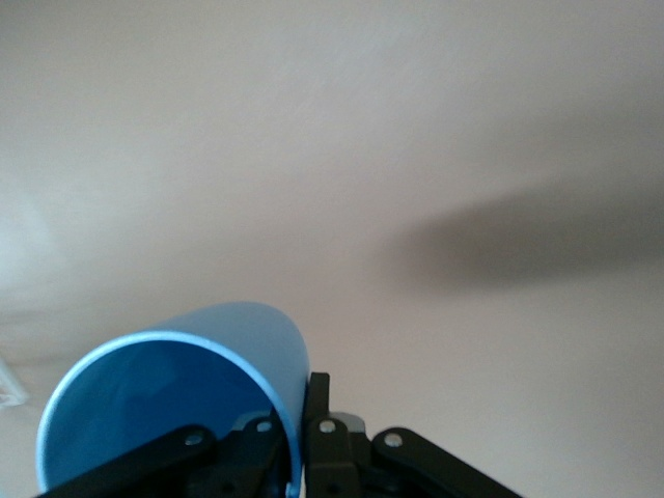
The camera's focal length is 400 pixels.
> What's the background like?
A plain, pale surface with soft shadows
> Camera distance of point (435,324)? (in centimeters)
38.6 cm
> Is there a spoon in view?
No, there's no spoon in view.
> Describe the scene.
A black gripper with visible screws holds a light-blue cup by its side, with the cup's open end facing the camera. Behind it is a plain, pale greyish-beige surface with a soft dark shadow on the right. A small part of a whitish object shows at the left edge.
